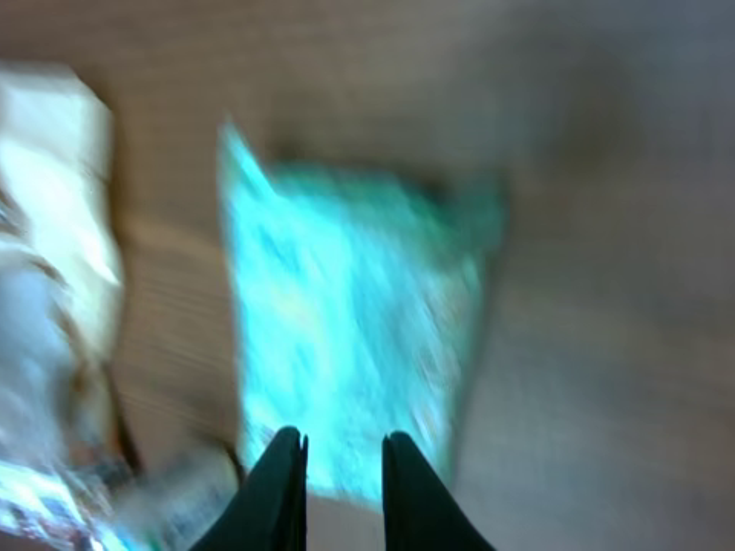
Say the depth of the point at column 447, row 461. around 0.175 meters
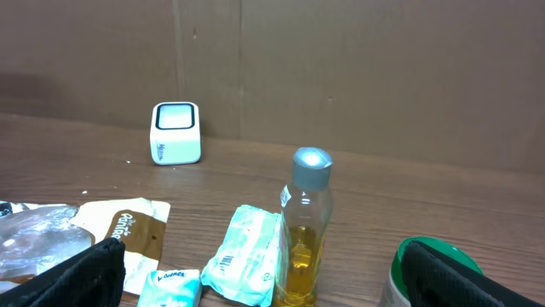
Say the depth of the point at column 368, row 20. around 0.504 meters
